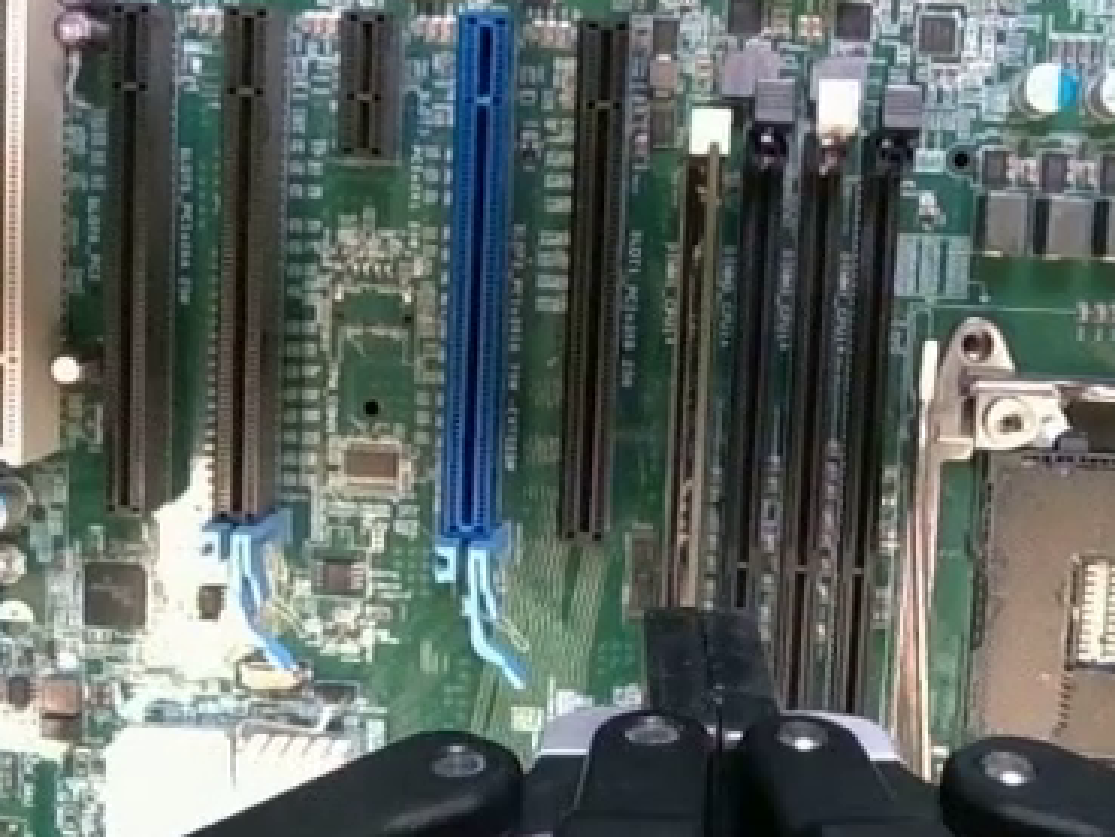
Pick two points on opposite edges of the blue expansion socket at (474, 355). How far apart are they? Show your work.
Actual size ≈ 10.8 cm
Edge pixels: (470, 13), (479, 651)
Apparent size = √((479 - 470)² + (651 - 13)²) = 638 px
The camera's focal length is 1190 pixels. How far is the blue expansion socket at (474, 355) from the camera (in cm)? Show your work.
Distance from the camera = focal length × actual size / apparent size = 1190 × 10.8 / 638 = 20.1 cm
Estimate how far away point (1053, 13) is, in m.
0.205
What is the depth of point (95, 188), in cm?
21.2
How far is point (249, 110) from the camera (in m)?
0.203
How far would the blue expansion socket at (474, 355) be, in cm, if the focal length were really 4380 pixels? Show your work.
Distance from the camera = focal length × actual size / apparent size = 4380 × 10.8 / 638 = 74.1 cm
